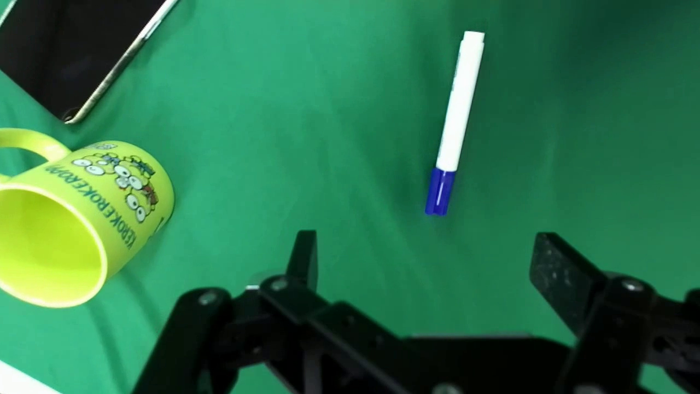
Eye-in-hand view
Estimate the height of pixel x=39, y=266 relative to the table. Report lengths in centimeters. 7.5
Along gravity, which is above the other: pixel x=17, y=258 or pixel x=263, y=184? pixel x=17, y=258
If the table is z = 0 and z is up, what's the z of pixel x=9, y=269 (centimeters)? 8.7
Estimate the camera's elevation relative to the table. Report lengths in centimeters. 29.6
